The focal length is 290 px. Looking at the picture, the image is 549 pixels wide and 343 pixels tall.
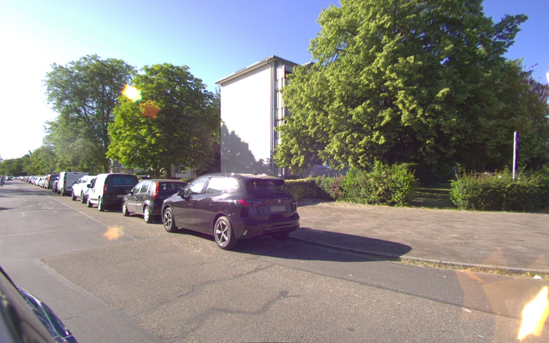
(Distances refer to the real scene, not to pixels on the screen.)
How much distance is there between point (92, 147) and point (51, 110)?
11.6 meters

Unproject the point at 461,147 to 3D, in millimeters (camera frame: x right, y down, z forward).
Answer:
(10658, -1237, 15864)

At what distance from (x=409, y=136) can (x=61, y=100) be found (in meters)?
50.6

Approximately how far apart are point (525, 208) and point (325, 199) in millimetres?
8181

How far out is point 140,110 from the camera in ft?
68.7

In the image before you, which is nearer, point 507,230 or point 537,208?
point 507,230

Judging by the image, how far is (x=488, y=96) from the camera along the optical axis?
13950 millimetres

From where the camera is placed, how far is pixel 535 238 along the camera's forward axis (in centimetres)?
656

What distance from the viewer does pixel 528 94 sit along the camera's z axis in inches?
573

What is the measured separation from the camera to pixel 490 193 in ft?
37.4

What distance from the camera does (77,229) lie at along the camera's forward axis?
829 centimetres

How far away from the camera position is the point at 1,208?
1447 cm

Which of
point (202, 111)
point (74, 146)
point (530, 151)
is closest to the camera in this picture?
point (530, 151)

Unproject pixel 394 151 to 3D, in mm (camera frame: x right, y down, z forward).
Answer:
(6751, -1014, 15549)

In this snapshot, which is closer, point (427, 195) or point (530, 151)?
point (530, 151)

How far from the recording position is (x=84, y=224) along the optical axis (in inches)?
373

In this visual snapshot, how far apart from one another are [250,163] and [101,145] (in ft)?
104

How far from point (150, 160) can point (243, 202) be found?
1908cm

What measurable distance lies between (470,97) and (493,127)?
8.30 feet

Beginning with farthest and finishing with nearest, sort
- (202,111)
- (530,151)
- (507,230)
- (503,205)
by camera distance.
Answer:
(202,111) → (530,151) → (503,205) → (507,230)

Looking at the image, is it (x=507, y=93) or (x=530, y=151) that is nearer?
(x=530, y=151)

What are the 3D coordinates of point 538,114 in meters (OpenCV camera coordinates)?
(13.30, -2.70, 14.14)

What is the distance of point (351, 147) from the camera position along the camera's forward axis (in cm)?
1451
